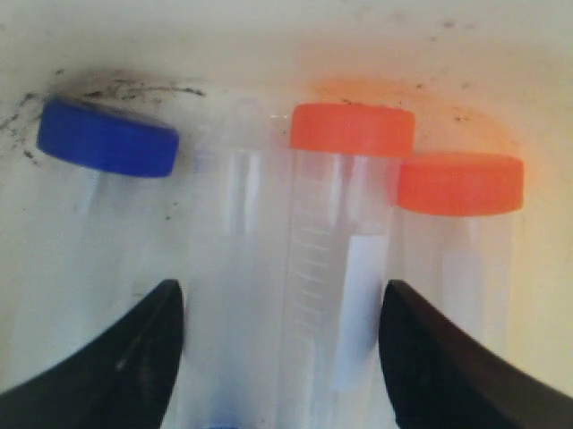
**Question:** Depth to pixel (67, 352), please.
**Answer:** 13.7 cm

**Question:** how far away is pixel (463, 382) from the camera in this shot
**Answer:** 7.5 cm

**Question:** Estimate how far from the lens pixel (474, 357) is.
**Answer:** 8.3 cm

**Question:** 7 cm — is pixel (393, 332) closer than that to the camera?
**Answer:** No

